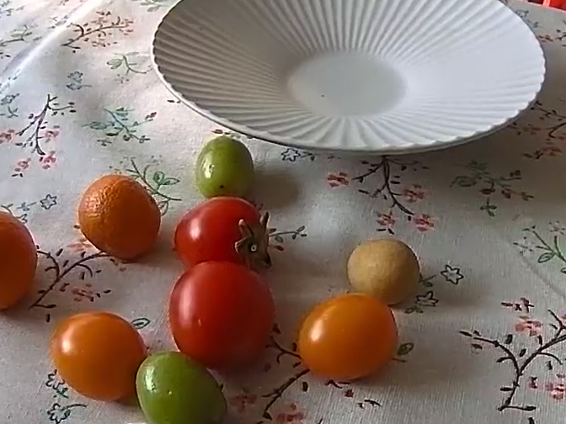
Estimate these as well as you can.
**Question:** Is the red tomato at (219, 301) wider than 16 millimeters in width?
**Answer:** Yes.

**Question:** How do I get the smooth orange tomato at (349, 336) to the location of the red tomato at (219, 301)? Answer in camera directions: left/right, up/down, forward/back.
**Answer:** Left by 44 millimeters, up by 11 millimeters and forward by 2 millimeters.

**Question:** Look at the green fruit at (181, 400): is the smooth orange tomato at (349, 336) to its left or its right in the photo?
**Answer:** Right.

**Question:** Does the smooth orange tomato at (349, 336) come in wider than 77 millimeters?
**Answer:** No.

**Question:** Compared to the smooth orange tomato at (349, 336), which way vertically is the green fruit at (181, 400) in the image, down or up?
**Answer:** Down.

